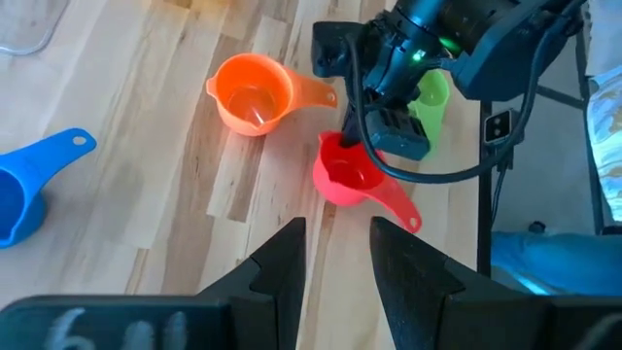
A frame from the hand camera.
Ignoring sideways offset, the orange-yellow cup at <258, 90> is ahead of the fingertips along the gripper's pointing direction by 31 cm.
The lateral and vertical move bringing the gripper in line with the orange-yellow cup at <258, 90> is 8 cm left and 2 cm up.
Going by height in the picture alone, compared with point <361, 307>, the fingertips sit higher.
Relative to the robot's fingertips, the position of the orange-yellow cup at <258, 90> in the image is higher.
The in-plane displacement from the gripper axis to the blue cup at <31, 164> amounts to 26 cm left and 3 cm down.
